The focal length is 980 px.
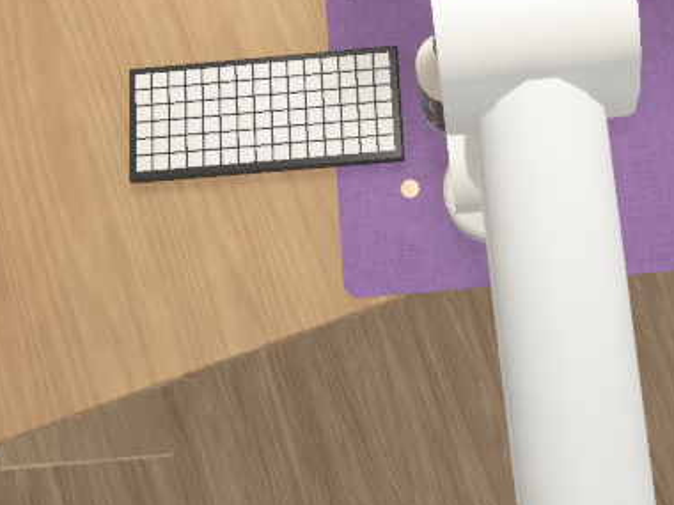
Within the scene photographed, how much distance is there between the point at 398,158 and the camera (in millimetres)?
1040

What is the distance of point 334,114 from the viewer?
105.5 centimetres

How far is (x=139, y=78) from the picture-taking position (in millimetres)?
1095

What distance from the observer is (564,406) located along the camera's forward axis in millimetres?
431

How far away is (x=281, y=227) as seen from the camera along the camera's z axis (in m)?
1.060

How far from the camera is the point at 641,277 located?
1.781 meters

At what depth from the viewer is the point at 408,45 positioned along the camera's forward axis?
1075 mm

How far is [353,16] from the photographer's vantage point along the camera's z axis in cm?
109.0
